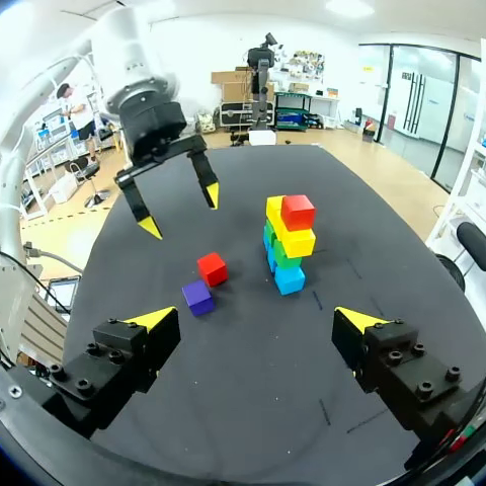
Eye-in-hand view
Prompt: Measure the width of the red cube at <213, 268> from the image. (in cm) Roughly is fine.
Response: 4 cm

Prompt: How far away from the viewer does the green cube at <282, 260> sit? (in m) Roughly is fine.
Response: 0.26 m

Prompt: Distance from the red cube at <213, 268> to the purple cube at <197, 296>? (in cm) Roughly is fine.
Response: 5 cm

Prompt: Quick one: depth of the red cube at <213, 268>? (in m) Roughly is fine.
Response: 0.27 m

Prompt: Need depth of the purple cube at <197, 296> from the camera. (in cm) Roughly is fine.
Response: 24 cm

